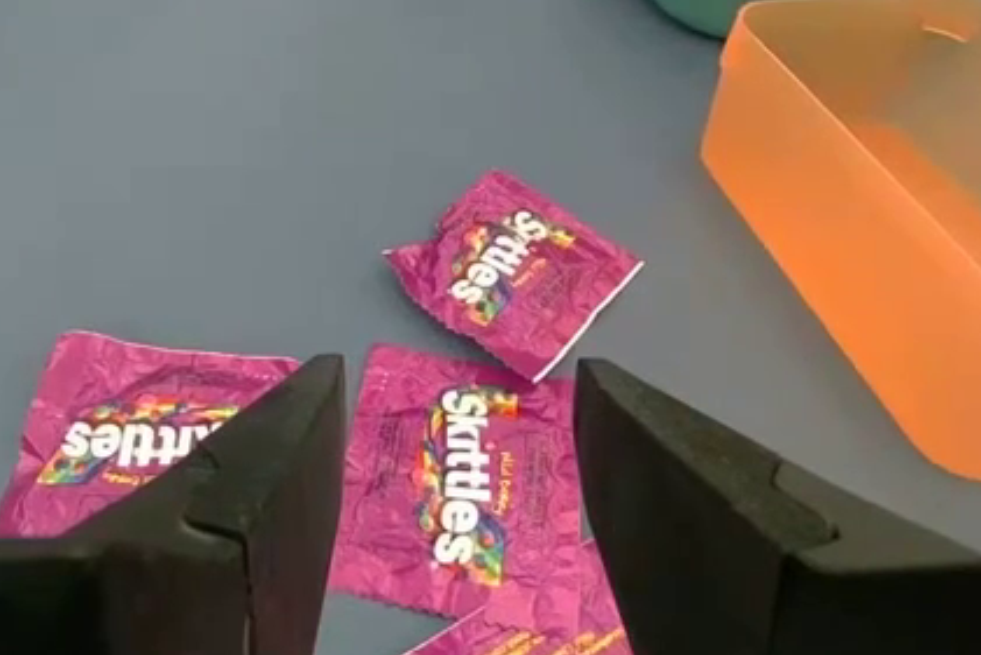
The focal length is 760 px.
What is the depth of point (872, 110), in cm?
34.6
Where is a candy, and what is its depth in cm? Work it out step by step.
Location: (462, 504)
Edge pixels: (439, 614), (489, 367)
Span in the image = √((489 - 439)² + (614 - 367)²) = 252 px
Actual span ≈ 8.0 cm
Depth = focal length × actual span / span in the image = 760 × 8.0 / 252 = 24.1 cm
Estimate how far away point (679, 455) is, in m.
0.075
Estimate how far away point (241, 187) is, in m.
0.303
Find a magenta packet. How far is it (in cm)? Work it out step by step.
Location: (518, 273)
Edge pixels: (445, 215), (585, 327)
Span in the image = √((585 - 445)² + (327 - 215)²) = 179 px
Actual span ≈ 6.7 cm
Depth = focal length × actual span / span in the image = 760 × 6.7 / 179 = 28.4 cm
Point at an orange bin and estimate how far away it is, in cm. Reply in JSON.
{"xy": [921, 136], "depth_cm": 34.2}
